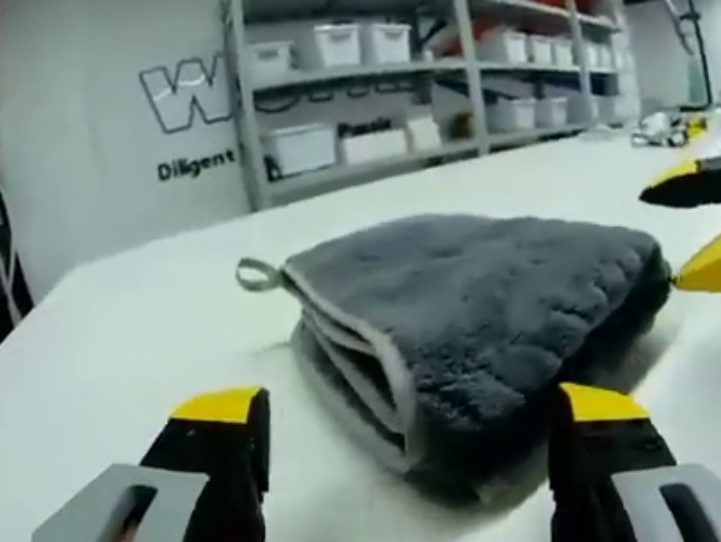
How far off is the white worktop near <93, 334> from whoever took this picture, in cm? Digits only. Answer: 34.3
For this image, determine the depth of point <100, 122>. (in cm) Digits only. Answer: 184.0
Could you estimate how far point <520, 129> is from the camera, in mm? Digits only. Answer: 2716
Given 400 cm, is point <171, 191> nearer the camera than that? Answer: Yes
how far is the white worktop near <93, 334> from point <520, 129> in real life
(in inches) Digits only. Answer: 122.2
